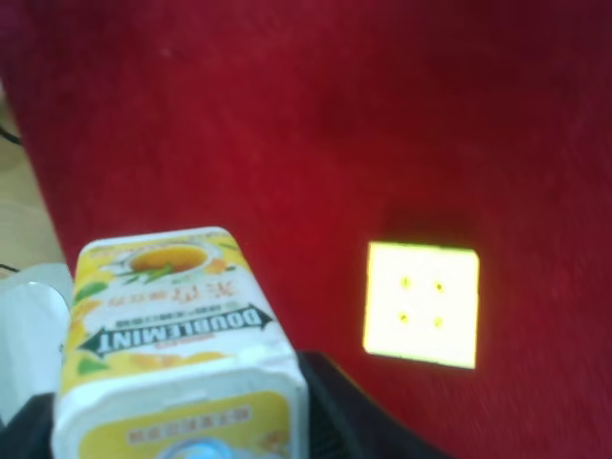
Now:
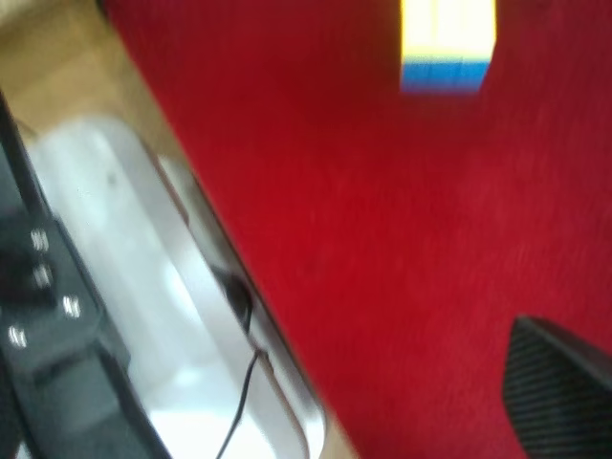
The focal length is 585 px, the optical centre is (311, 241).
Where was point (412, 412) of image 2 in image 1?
out of view
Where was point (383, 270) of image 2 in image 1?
out of view
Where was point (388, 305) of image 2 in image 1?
out of view
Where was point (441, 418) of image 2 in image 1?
out of view
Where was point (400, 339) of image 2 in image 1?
out of view
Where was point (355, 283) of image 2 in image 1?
out of view
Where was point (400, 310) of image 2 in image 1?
out of view
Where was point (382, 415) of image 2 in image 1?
out of view
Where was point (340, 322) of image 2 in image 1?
out of view
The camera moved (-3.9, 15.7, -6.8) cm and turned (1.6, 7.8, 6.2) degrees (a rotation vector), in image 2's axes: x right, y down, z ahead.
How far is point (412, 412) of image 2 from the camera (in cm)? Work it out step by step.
Match in image 1: out of view, so can't triangulate
Depth ≈ 40.1 cm
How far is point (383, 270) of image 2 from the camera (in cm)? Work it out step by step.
Match in image 1: out of view, so can't triangulate
Depth ≈ 41.5 cm
